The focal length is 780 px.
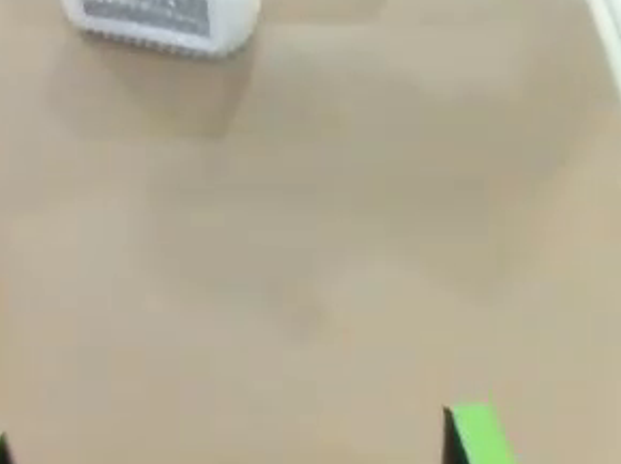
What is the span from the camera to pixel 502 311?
19.97 inches

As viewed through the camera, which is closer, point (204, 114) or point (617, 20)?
point (204, 114)

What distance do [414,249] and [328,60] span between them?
17.4cm

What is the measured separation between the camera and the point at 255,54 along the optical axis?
1.981ft

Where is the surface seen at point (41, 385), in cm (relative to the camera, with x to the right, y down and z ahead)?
(-16.7, 9.8, 46.3)

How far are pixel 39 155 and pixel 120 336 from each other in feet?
0.525

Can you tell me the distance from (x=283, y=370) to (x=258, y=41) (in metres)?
0.274

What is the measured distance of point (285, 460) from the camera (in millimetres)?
452

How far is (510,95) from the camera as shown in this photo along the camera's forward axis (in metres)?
0.597

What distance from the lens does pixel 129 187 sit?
53.8 centimetres

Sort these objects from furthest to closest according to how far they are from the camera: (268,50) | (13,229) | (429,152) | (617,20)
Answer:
(617,20), (268,50), (429,152), (13,229)

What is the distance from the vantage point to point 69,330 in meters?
0.483

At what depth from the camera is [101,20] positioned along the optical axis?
582 millimetres

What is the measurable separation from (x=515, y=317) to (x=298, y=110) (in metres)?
0.219

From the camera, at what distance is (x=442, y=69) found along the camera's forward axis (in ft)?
1.991

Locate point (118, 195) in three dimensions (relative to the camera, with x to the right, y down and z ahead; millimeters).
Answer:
(-134, -26, 535)

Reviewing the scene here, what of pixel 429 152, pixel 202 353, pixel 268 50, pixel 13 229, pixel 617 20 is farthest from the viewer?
pixel 617 20

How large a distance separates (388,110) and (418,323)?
172 mm

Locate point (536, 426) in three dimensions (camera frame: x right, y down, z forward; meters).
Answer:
(0.145, 0.122, 0.471)

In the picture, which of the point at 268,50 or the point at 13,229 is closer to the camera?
the point at 13,229

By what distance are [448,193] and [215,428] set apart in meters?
0.231

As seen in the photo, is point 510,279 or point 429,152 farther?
point 429,152

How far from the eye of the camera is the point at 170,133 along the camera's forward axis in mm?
562
